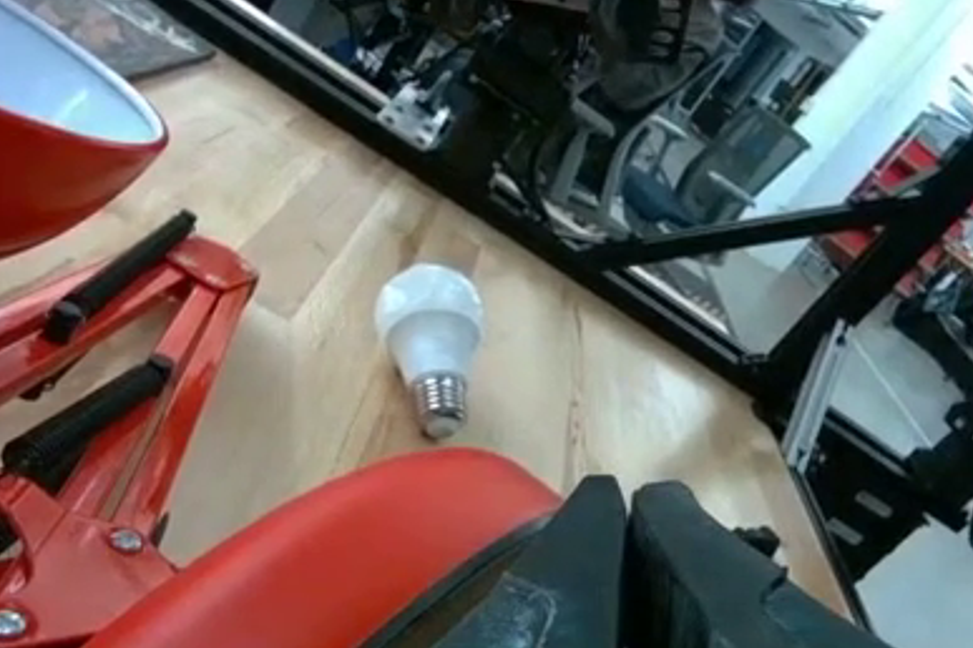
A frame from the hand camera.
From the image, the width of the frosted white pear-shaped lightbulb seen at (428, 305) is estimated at 5 cm.
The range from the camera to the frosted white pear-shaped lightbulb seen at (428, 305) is 42 cm.
